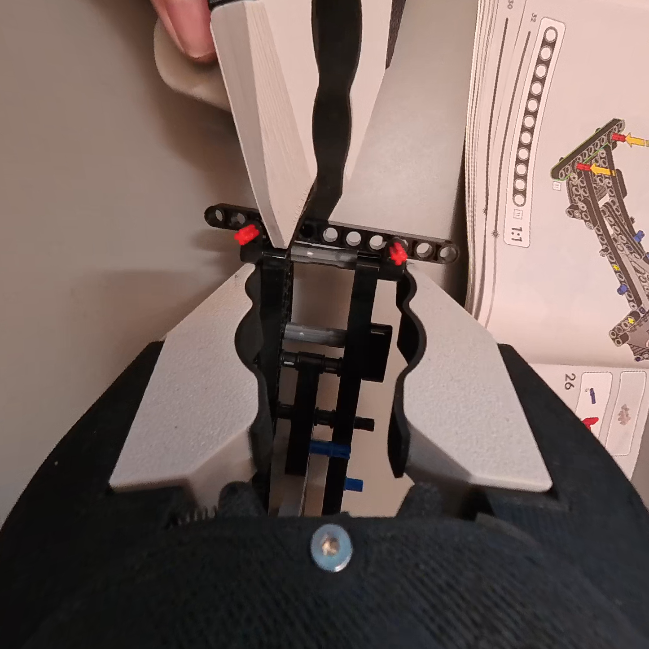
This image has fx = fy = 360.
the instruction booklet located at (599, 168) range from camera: 17.8 cm
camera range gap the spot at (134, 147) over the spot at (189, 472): 9.3 cm
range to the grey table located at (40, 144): 15.5 cm
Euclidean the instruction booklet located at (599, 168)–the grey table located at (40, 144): 26.8 cm
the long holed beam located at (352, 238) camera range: 12.7 cm
